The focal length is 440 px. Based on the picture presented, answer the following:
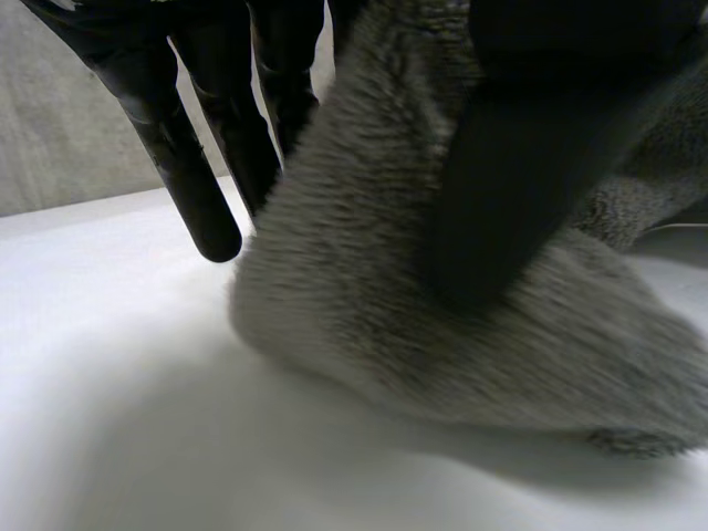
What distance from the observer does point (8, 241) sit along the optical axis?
0.375m

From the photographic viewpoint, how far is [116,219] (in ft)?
1.432

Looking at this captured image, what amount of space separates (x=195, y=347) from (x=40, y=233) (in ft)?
0.970

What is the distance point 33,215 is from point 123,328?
0.388m

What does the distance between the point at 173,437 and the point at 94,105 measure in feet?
1.804

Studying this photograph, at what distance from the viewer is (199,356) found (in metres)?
0.196

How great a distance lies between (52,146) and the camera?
52.8cm

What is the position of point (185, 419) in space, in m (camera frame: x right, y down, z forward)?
(-0.062, 0.055, 0.159)

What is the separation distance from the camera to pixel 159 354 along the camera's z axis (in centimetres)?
19.8

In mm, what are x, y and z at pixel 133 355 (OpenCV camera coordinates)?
(-101, 40, 197)

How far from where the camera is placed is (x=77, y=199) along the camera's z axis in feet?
1.833

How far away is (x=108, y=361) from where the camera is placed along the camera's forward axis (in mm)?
194

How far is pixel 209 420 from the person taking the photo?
0.517 ft

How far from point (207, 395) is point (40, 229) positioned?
0.359m

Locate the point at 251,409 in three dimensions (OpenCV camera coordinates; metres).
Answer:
(-0.039, 0.053, 0.163)

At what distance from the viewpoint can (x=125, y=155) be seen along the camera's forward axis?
586 mm
